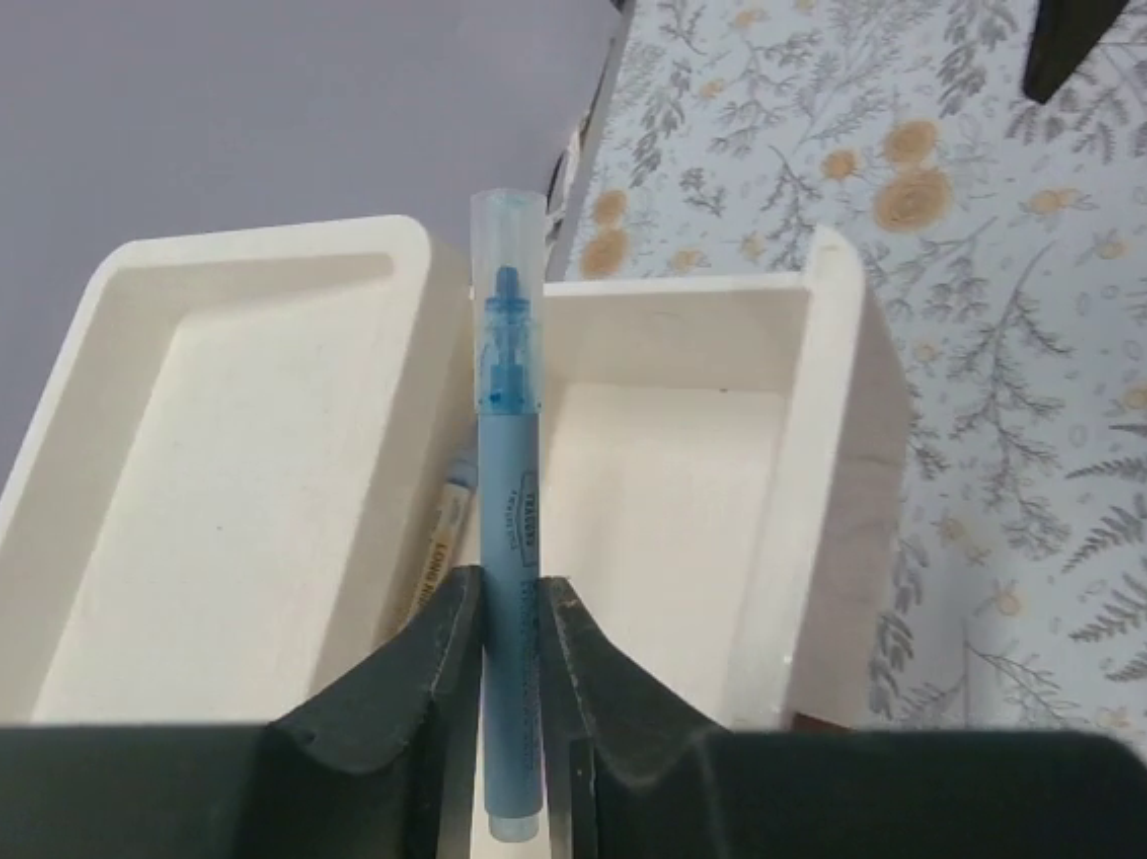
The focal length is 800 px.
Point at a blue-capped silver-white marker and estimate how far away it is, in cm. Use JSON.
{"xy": [507, 217], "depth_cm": 15.0}
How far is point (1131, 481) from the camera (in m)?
0.34
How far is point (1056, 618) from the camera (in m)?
0.34
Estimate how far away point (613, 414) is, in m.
0.31
